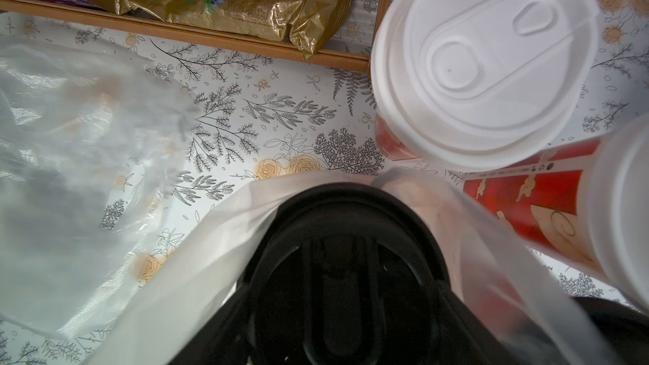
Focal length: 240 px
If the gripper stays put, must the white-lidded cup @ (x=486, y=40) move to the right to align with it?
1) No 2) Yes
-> 1
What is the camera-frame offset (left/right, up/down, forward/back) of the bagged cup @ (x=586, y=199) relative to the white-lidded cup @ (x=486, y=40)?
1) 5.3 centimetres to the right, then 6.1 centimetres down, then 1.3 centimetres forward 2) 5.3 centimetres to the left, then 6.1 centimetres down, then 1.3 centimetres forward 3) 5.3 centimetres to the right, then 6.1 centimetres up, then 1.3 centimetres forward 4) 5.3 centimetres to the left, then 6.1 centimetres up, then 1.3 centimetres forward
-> 1
